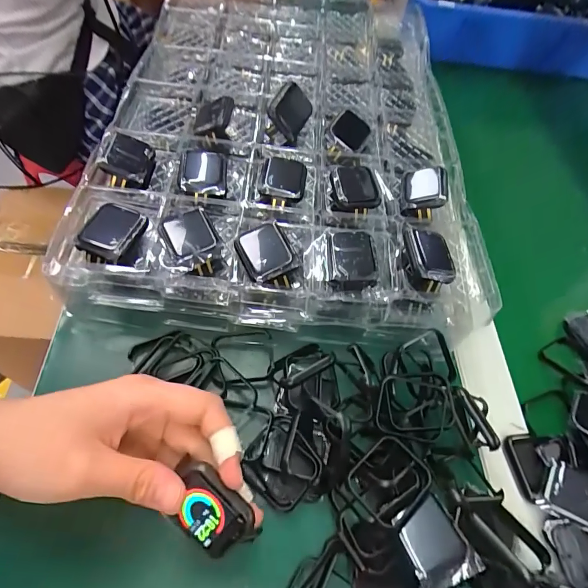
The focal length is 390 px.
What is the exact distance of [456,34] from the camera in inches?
19.55

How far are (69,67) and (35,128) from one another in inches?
5.15

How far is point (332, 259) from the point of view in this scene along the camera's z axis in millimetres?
275

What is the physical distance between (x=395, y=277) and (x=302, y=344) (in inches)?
3.33

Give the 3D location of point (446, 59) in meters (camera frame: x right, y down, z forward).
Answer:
(0.211, -0.326, 0.544)

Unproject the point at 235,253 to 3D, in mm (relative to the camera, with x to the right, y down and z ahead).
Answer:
(-42, -29, 281)

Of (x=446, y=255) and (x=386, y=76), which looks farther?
(x=386, y=76)

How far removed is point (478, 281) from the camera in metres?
0.281

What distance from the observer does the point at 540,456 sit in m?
0.262

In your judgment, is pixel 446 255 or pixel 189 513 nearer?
pixel 189 513

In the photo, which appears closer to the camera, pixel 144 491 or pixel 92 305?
pixel 144 491

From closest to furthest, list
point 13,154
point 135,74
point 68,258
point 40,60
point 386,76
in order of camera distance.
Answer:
point 68,258
point 135,74
point 386,76
point 40,60
point 13,154

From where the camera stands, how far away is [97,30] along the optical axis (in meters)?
0.674

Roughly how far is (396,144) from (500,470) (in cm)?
28.2

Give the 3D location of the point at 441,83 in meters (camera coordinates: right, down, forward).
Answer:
(0.200, -0.285, 0.530)

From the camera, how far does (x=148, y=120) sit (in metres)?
0.363

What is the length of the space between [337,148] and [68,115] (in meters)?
0.588

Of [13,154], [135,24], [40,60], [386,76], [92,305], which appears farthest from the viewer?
[135,24]

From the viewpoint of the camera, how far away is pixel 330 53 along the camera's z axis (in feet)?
1.523

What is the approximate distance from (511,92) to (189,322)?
58.0 cm

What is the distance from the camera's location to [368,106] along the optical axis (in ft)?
1.312

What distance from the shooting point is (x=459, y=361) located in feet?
0.977

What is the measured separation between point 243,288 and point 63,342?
149mm
